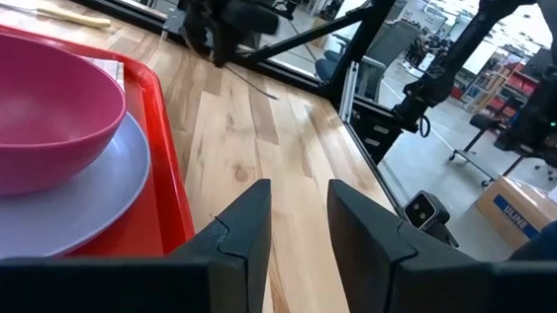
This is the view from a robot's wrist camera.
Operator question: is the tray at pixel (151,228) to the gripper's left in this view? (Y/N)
Y

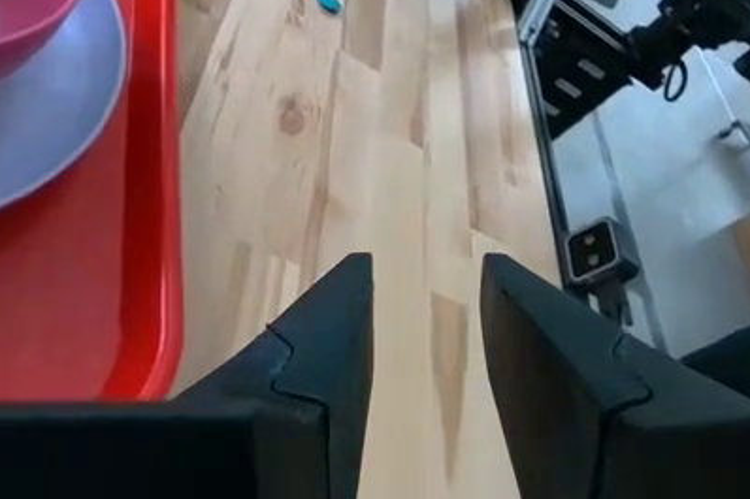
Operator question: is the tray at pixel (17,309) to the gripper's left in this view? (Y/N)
Y

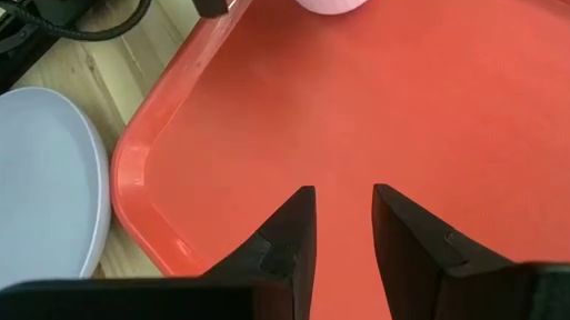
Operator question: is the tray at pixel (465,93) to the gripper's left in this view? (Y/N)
N

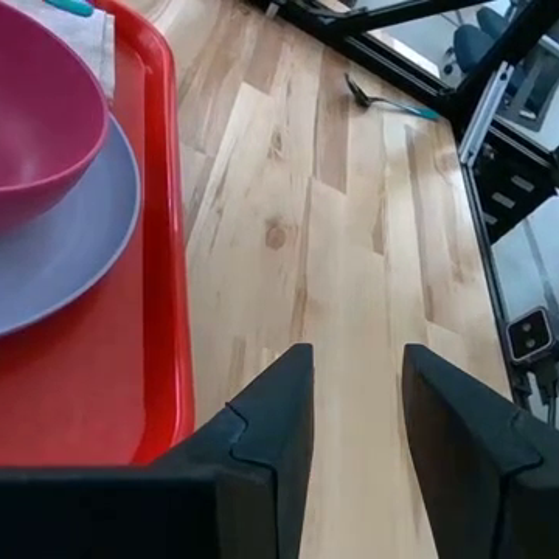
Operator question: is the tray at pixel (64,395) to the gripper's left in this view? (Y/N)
Y

